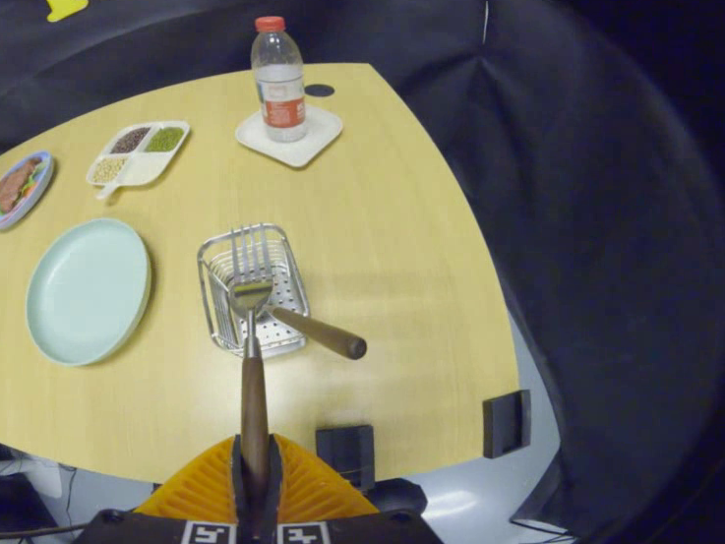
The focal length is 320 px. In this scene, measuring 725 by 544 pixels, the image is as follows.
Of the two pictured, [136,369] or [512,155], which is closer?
[136,369]

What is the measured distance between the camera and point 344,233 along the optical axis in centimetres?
36.5

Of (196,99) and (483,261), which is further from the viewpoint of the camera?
(196,99)

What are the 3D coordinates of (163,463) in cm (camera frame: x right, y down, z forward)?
(-18.7, 22.8, 21.8)

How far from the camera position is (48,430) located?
18.8 cm

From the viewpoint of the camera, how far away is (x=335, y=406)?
0.923 feet

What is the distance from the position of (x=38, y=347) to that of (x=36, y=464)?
1.182 metres

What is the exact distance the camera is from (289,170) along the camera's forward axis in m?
0.397

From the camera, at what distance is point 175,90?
1.589ft

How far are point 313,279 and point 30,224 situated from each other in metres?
0.496

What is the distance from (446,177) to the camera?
0.435 m

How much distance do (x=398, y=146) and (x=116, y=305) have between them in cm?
46.1

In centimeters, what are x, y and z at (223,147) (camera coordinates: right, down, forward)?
(-19.0, -22.0, 40.6)

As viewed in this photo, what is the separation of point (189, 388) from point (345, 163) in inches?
14.73

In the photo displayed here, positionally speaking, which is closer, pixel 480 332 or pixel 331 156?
pixel 480 332

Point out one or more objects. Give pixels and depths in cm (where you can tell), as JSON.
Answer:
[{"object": "steel fork", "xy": [251, 332]}, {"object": "dark wooden handle", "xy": [308, 327], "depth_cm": 19.1}, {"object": "red cap", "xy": [270, 25]}, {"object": "square silver wire cutlery holder", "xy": [220, 272]}, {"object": "light wooden table", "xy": [405, 263], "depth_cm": 36.1}, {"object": "white square coaster", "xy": [317, 140], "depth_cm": 41.8}]

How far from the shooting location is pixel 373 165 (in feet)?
1.383

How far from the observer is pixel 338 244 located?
1.174ft
